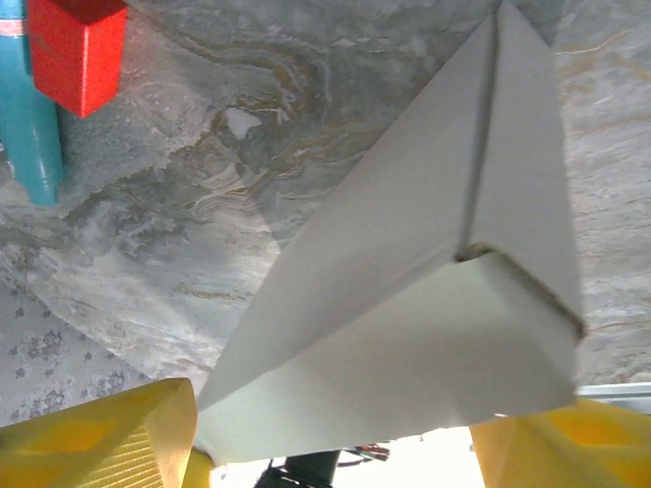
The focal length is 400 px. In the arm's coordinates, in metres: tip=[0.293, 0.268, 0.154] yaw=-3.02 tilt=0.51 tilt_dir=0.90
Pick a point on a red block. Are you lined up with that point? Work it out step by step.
Red block: pixel (77, 50)
Going straight down, the gripper lands at: (438, 120)
Offset right in the image ≈ -0.167 m
Offset up in the image ≈ 0.025 m
Image right, in the arm's axes = (cos(yaw), sin(yaw)) = (cos(-3.02), sin(-3.02)) = (-0.993, -0.121)
Image up, in the arm's axes = (-sin(yaw), cos(yaw)) = (0.121, -0.993)
Move = offset right × image right + offset up × image up = -0.167 × (-0.993, -0.121) + 0.025 × (0.121, -0.993) = (0.169, -0.005) m
Target = tip + move = (0.293, 0.268) + (0.169, -0.005) = (0.462, 0.263) m
Distance to move = √(0.169² + (-0.005)²) = 0.169 m
Lined up (within 0.02 m)? 0.169 ≥ 0.02, so no
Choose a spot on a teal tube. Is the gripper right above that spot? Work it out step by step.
Teal tube: pixel (25, 122)
Going straight down, the gripper lands at: (438, 120)
Offset right in the image ≈ -0.239 m
Offset up in the image ≈ -0.024 m
Image right, in the arm's axes = (cos(yaw), sin(yaw)) = (cos(-3.02), sin(-3.02)) = (-0.993, -0.121)
Image up, in the arm's axes = (-sin(yaw), cos(yaw)) = (0.121, -0.993)
Move = offset right × image right + offset up × image up = -0.239 × (-0.993, -0.121) + (-0.024) × (0.121, -0.993) = (0.234, 0.053) m
Target = tip + move = (0.293, 0.268) + (0.234, 0.053) = (0.527, 0.321) m
Distance to move = √(0.234² + 0.053²) = 0.240 m
Lined up (within 0.02 m)? 0.240 ≥ 0.02, so no
